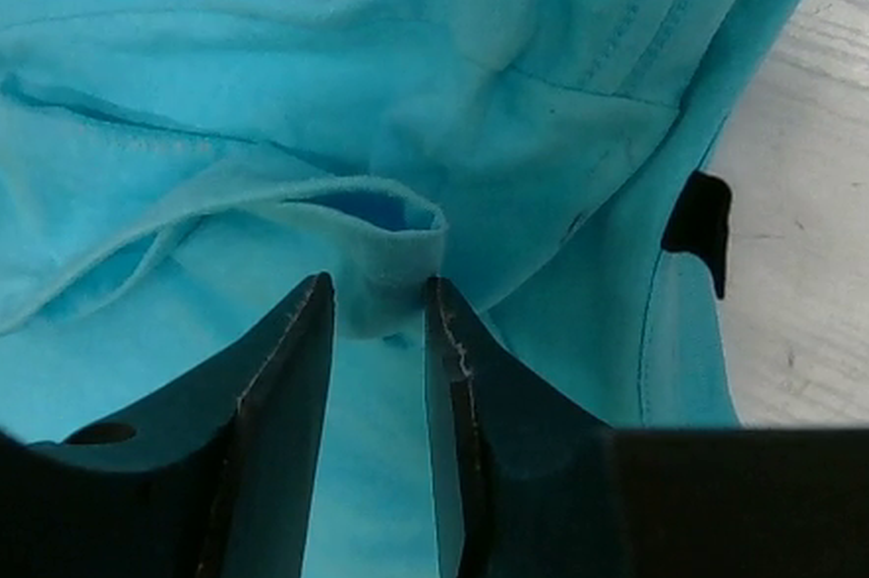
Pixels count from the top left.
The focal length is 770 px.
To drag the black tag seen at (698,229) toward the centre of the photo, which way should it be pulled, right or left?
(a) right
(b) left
b

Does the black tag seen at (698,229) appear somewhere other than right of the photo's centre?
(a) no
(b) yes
a

